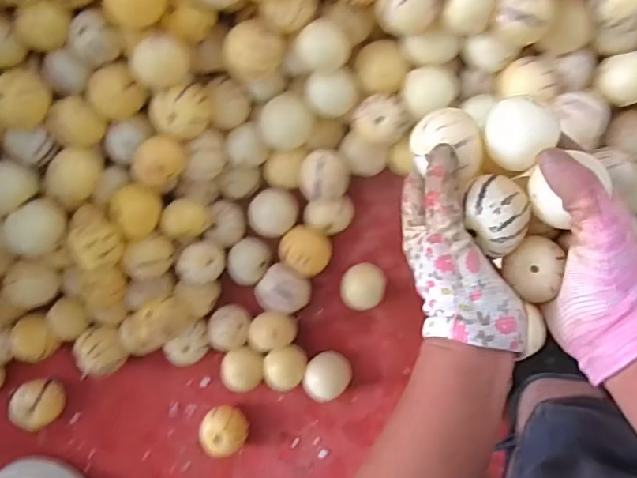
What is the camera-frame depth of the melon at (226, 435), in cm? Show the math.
Edge pixels: (224, 405), (224, 459)
Actual span across the view ≈ 6.1 cm
Apparent span = 459 − 405 = 54 px
Focal length ≈ 550 px
Depth = focal length × actual span / apparent span = 550 × 6.1 / 54 = 62.1 cm
